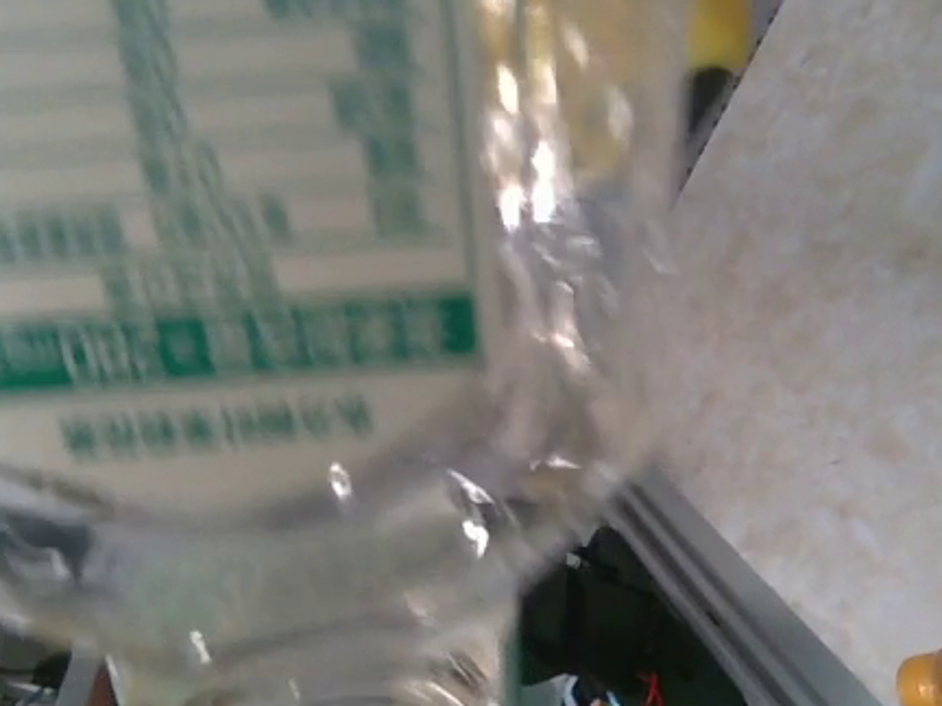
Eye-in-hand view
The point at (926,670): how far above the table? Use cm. 4.6 cm
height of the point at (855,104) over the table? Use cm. 0.0 cm
